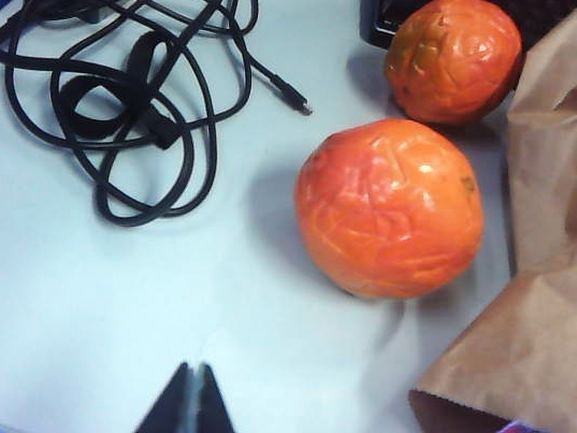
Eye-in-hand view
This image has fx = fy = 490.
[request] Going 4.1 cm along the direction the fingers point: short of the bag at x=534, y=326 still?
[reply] yes
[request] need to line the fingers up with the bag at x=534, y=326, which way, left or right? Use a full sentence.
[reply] To reach the bag at x=534, y=326, the hand has to go right.
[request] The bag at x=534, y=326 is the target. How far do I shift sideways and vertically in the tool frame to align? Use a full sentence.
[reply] To line the gripper up with the bag at x=534, y=326 in its own frame, it should move 10.7 cm right and 4.5 cm down.
